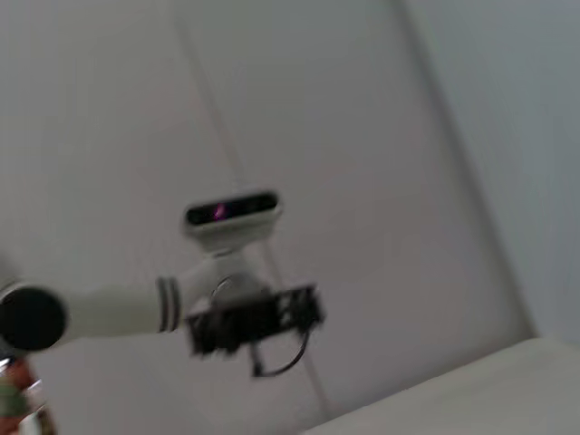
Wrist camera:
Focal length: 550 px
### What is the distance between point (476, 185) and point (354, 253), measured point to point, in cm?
21.0 centimetres

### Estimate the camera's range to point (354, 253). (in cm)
87.1 centimetres

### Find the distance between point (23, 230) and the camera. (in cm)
78.0 centimetres

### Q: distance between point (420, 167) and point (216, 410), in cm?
49.4 centimetres

